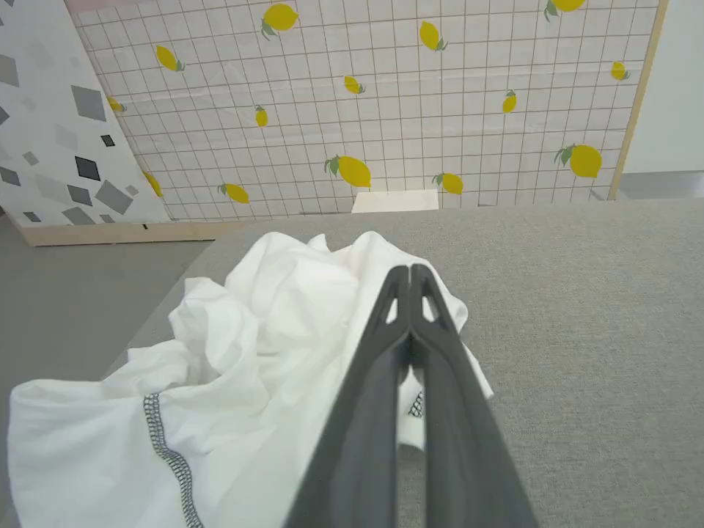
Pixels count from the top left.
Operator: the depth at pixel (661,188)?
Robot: Roughly 101.5 cm from the viewpoint.
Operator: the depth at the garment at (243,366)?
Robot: Roughly 19.3 cm from the viewpoint.
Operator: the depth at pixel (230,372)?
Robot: Roughly 19.1 cm from the viewpoint.
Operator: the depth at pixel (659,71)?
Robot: Roughly 82.1 cm from the viewpoint.
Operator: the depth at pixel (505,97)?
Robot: Roughly 76.9 cm from the viewpoint.
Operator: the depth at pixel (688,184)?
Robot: Roughly 99.1 cm from the viewpoint.
